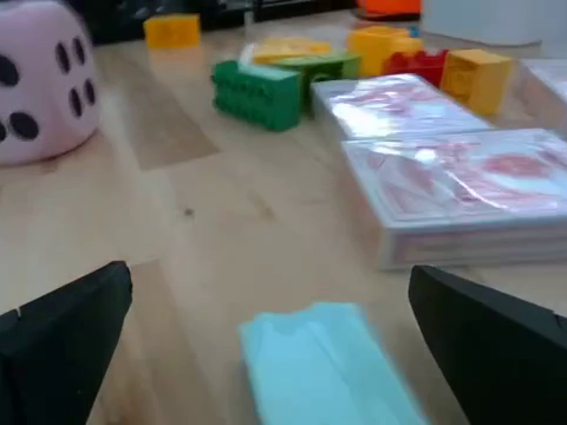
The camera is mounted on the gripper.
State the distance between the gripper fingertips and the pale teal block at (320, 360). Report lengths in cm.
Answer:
Estimated at 2.5cm.
